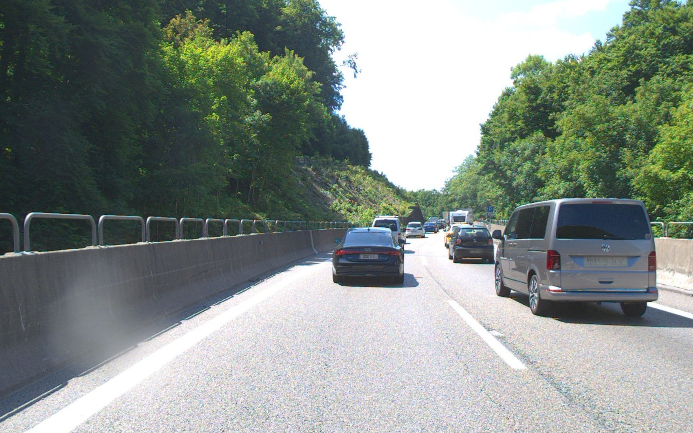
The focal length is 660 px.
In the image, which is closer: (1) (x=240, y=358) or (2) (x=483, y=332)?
(1) (x=240, y=358)

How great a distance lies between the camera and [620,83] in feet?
180

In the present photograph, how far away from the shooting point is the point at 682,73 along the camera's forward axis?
49.1m

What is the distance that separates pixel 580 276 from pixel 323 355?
4802 millimetres

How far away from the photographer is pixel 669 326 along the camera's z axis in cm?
990

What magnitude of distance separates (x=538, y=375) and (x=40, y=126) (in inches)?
1123

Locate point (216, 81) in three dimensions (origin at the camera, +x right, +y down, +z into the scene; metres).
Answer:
(-11.39, -11.26, 57.71)

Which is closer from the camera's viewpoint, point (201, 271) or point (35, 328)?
point (35, 328)

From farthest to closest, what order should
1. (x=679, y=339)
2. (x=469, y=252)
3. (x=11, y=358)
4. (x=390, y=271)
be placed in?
1. (x=469, y=252)
2. (x=390, y=271)
3. (x=679, y=339)
4. (x=11, y=358)

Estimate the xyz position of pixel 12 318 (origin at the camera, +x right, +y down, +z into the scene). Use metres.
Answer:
(-3.09, 0.90, 6.08)

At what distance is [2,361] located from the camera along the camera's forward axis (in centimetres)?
574

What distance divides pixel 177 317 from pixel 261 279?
7.07m

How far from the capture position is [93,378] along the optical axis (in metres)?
6.25

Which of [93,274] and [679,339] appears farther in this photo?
[679,339]

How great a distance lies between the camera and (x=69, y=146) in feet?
99.3

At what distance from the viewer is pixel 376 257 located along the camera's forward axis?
53.2ft

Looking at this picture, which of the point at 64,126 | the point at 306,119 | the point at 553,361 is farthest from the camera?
the point at 306,119

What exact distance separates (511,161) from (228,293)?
194 feet

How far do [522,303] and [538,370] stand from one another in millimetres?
6061

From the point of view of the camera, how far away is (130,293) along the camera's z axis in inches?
362

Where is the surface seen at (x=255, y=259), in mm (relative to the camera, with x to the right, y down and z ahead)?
(-2629, 1185, 18898)

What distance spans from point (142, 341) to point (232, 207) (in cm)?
6237

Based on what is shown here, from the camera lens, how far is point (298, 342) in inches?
326
